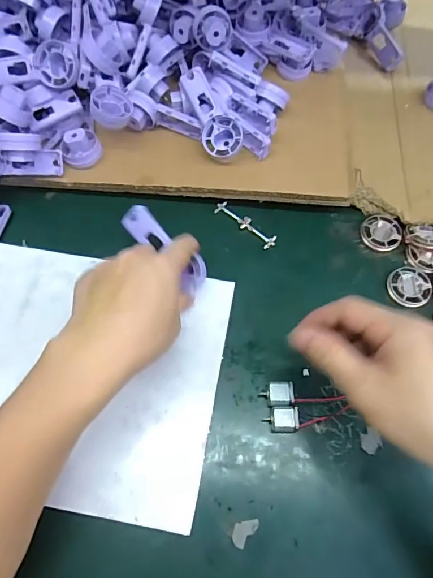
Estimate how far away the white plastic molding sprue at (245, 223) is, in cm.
42.2
